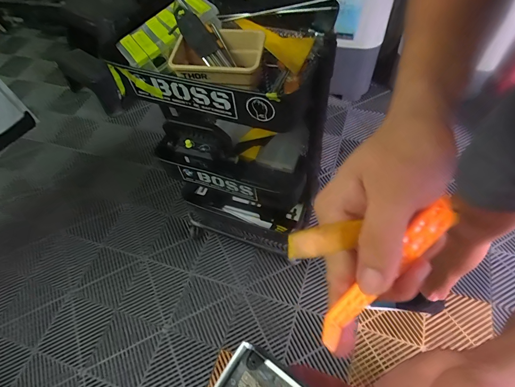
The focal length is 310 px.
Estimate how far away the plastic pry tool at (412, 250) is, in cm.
18.8
